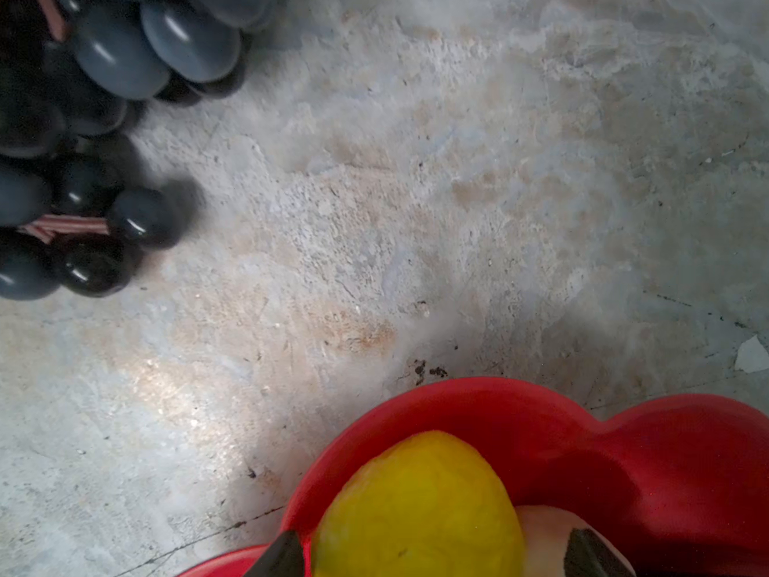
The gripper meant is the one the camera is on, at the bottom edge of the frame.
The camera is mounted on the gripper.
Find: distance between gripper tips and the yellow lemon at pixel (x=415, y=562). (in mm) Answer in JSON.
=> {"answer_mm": 19}
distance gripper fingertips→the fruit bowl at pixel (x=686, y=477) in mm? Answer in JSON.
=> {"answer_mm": 90}
